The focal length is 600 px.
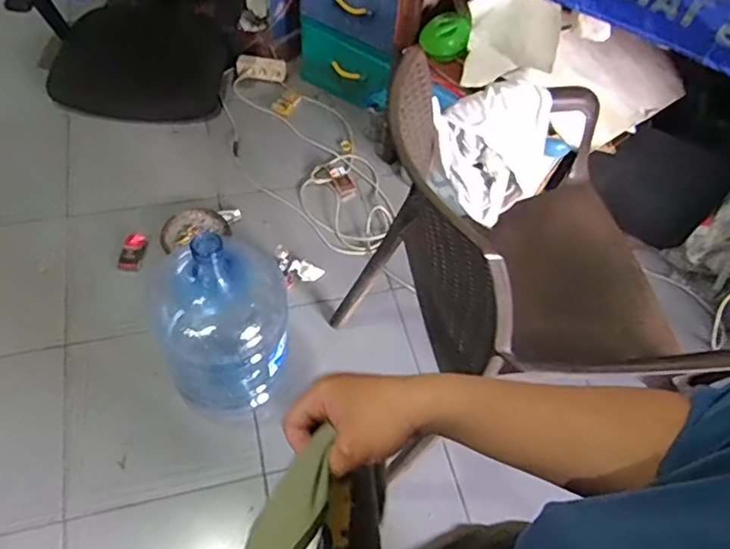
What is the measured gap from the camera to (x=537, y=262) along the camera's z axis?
1142 millimetres

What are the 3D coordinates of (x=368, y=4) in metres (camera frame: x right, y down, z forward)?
(0.010, -0.801, 1.791)

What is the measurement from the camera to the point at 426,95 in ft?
3.085

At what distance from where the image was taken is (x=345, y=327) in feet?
5.075

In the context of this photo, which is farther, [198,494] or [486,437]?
[198,494]

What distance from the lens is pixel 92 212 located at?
5.915 ft

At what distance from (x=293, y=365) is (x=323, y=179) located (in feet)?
2.142

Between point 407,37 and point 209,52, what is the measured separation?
0.862 metres

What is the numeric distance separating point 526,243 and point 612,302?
0.628ft

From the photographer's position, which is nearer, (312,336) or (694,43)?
(694,43)

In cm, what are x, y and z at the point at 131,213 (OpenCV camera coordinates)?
(-67.8, -17.7, 174.7)

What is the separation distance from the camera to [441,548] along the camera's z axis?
0.699m

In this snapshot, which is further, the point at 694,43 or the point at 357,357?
the point at 357,357

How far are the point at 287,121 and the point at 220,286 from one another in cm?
105.5

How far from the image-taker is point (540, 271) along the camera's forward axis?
1139mm

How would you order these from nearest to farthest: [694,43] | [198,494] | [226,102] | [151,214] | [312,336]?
[694,43], [198,494], [312,336], [151,214], [226,102]

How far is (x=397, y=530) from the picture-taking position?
1.285m

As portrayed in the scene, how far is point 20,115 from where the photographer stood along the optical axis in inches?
82.45

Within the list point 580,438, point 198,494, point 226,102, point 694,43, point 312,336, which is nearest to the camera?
point 580,438

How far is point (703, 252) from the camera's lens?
68.54 inches

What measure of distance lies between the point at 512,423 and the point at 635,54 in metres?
1.401

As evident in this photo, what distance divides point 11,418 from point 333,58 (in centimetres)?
141.8

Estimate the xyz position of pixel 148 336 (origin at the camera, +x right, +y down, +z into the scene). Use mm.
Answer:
(-503, 143, 1398)
